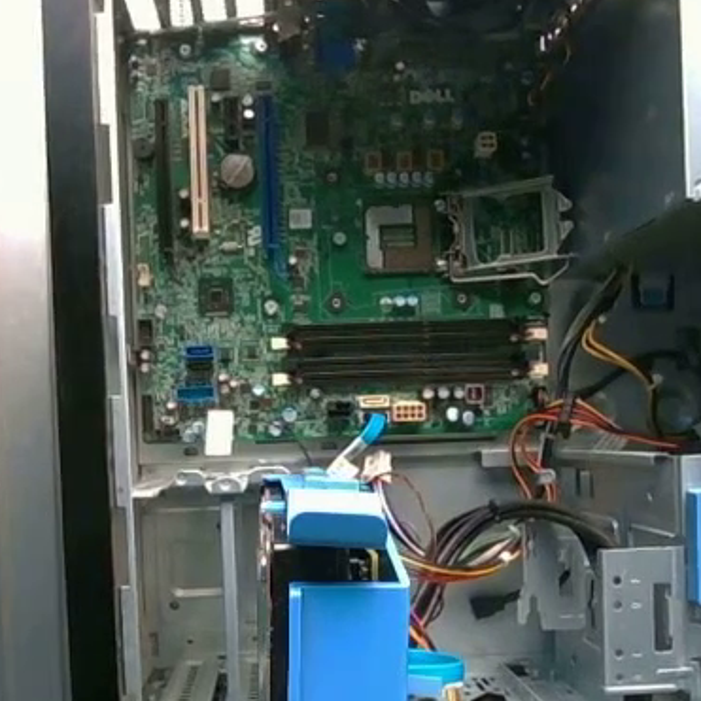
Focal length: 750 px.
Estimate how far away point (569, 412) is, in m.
0.41
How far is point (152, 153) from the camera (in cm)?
43.6
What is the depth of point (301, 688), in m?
0.12
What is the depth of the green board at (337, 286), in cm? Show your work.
True size ≈ 22.2 cm
Endpoints: (335, 63), (340, 437)
Size in the image = √((340 - 335)² + (437 - 63)²) = 374 px
Depth = focal length × true size / size in the image = 750 × 22.2 / 374 = 44.5 cm
